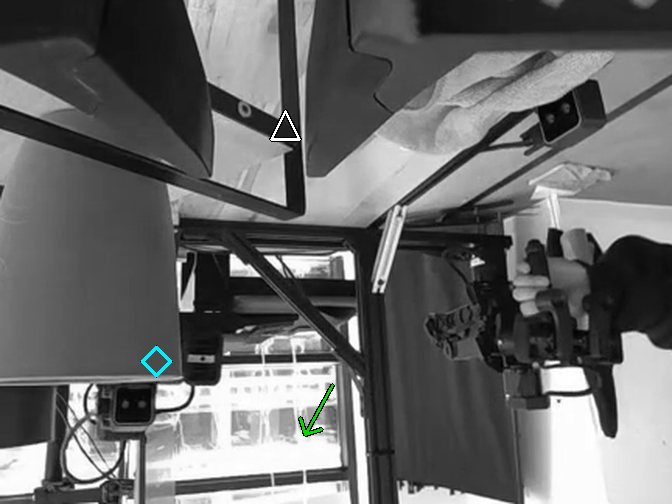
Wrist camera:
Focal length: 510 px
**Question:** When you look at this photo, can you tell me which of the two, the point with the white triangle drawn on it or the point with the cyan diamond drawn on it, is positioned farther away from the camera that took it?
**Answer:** point with the white triangle drawn on it

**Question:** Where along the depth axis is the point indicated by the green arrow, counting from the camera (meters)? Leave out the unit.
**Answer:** 3.67

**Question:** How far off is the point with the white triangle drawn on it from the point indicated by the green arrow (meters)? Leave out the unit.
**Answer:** 3.71

